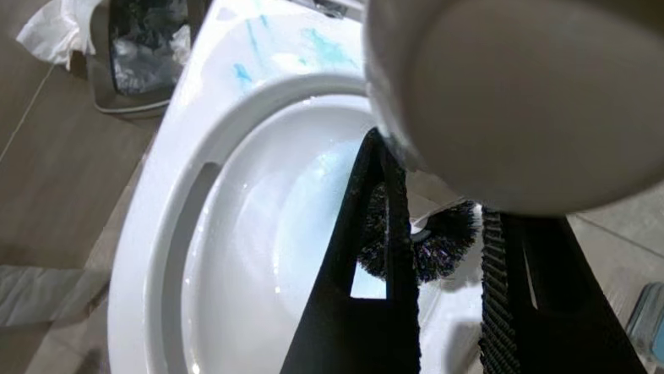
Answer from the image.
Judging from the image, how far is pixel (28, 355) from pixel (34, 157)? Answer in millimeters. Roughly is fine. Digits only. 407
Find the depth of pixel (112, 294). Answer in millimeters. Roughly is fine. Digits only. 580
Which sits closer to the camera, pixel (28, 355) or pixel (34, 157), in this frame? pixel (34, 157)
